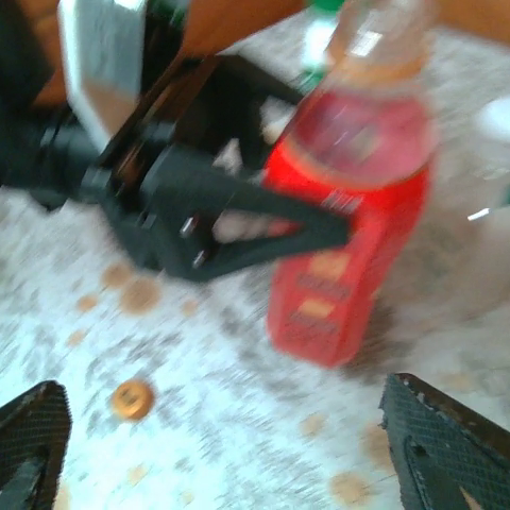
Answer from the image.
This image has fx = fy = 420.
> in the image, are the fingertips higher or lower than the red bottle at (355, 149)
The fingertips are lower in the image.
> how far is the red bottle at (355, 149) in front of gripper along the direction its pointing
Looks like 0.076 meters.
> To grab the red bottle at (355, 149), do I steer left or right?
My answer: right.
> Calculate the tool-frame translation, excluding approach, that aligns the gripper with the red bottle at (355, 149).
Go 0.046 meters to the right and 0.041 meters up.
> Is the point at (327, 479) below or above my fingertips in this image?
In the image, the point at (327, 479) is below the fingertips.
